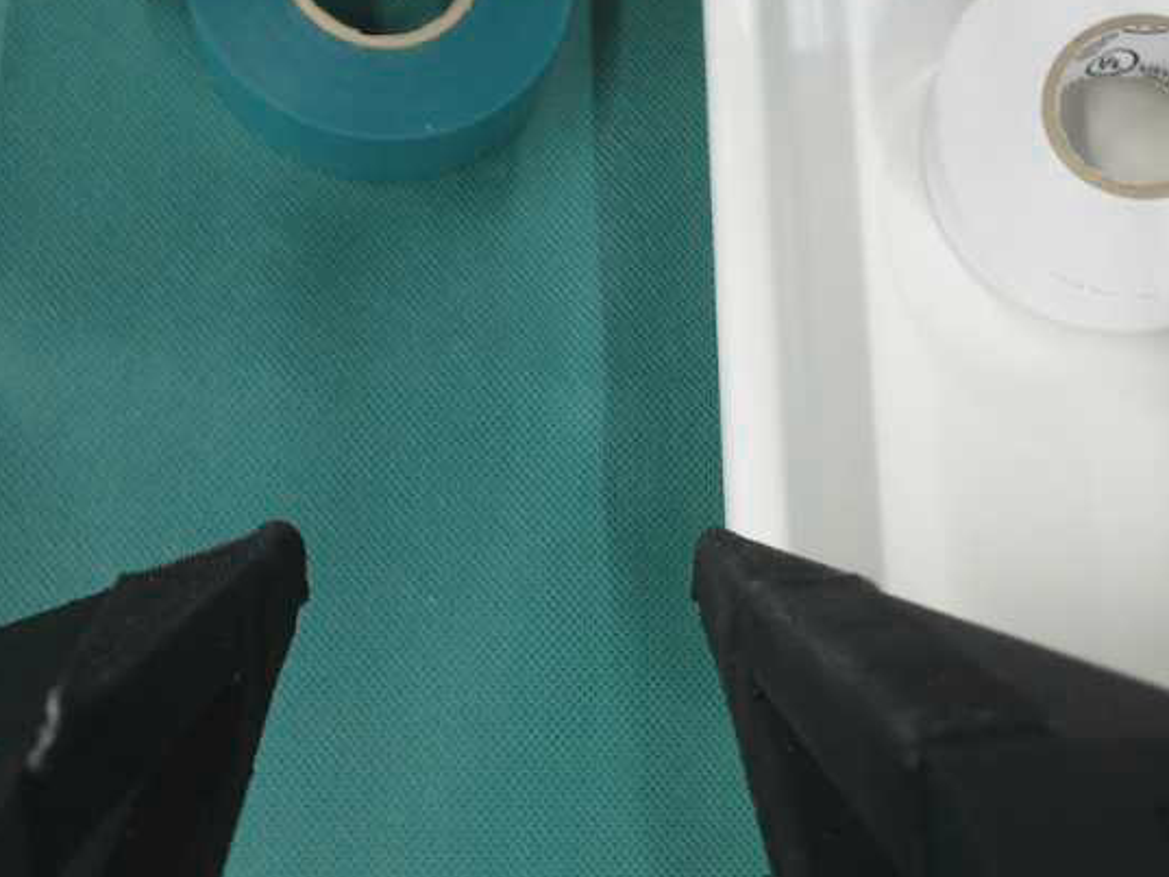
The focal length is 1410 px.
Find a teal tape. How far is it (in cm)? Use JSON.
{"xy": [349, 107], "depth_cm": 25.5}
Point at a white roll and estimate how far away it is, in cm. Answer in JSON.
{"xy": [1093, 249], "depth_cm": 25.7}
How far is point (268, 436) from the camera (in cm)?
26.0
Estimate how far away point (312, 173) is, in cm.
27.1
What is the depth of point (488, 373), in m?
0.268
